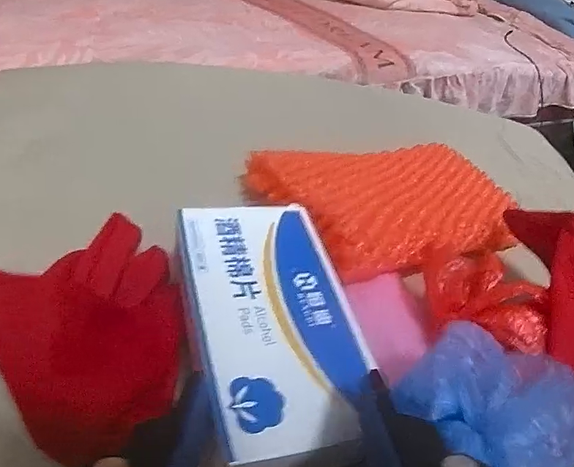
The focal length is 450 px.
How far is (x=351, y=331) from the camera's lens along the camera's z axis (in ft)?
0.462

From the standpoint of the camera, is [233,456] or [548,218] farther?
[548,218]

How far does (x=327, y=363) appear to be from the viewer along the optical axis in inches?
5.15

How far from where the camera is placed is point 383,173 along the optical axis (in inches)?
9.74

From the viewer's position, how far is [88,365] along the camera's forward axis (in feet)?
0.363

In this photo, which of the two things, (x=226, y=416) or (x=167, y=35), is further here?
(x=167, y=35)

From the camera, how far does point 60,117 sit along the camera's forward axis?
0.977ft

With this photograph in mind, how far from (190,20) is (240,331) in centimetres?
73.6

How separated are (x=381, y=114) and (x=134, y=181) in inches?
8.15

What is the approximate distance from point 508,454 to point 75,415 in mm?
115

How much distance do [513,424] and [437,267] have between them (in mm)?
87

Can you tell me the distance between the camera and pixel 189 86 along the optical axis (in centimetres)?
35.5

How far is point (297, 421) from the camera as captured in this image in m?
0.116

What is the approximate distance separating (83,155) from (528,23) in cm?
160.1

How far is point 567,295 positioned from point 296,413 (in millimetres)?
110

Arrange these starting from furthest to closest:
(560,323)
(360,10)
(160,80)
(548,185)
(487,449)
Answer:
1. (360,10)
2. (160,80)
3. (548,185)
4. (560,323)
5. (487,449)

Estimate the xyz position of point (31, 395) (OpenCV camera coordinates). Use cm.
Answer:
(-7.0, 4.3, 10.3)

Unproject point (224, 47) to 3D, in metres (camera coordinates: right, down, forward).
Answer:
(-0.093, -0.281, 0.631)

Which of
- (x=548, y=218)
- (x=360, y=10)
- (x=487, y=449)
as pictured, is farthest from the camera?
(x=360, y=10)

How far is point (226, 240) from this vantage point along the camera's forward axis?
162 mm

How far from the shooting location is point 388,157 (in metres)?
0.266

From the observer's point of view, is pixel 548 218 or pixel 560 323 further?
pixel 548 218

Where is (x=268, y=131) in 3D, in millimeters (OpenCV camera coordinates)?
(-13, -71, 307)
